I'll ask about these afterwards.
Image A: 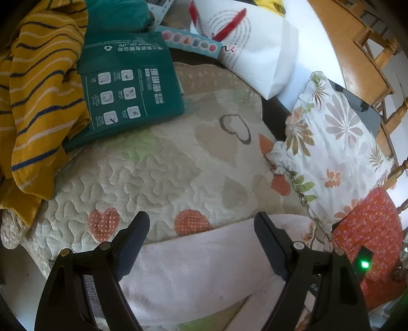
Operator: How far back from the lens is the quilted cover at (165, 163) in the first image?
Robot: It's 0.243 metres away.
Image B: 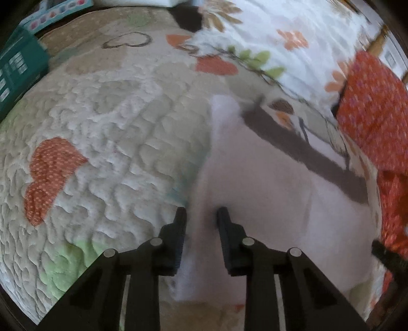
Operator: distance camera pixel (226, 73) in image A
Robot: Somewhere near 0.443 metres.
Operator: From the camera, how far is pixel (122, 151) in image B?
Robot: About 0.131 metres.
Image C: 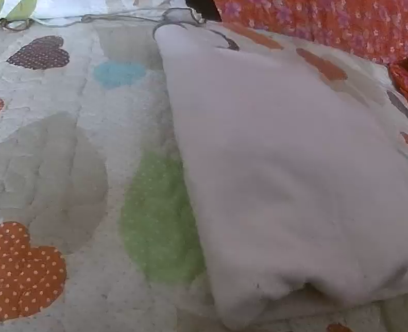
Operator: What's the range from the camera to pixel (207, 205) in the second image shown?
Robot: Around 0.124 metres.
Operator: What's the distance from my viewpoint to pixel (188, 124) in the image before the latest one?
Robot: Around 0.174 metres.
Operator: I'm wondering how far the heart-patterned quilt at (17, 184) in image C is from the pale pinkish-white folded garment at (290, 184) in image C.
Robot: The distance is about 0.162 metres.
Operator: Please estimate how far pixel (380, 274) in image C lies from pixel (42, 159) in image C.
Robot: I'd say 0.224 metres.
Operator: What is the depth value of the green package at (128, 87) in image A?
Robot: Approximately 0.203 metres.
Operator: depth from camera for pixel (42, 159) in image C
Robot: Maybe 0.194 metres.
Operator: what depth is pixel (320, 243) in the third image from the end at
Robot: 0.380 metres.
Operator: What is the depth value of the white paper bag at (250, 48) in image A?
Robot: It's 0.360 metres away.
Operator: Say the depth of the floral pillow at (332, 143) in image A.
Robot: 0.365 metres, roughly.
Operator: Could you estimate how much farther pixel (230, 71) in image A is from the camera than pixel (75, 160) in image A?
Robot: It's 0.297 metres farther away.
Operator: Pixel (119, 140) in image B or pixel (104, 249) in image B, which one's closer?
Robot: Pixel (104, 249) in image B is the nearer one.
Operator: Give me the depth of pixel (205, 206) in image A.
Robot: I'd say 0.249 metres.
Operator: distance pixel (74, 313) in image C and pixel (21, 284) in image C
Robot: approx 0.032 metres
